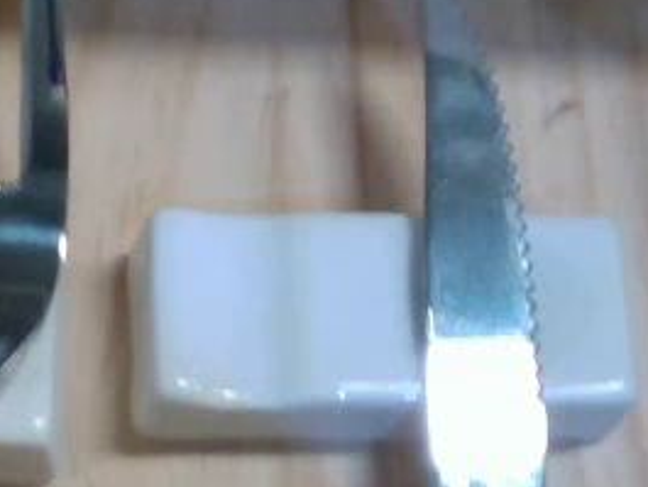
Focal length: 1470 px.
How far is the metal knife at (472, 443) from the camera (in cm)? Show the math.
True span ≈ 1.7 cm
Edge pixels: (429, 445), (546, 442)
Apparent span = sqrt((546 - 429)^2 + (445 - 442)^2) = 117 px
Depth = focal length * true span / apparent span = 1470 * 1.7 / 117 = 21.4 cm
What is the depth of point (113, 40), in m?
0.250
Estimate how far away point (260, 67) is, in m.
0.252
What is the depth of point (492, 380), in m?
0.220
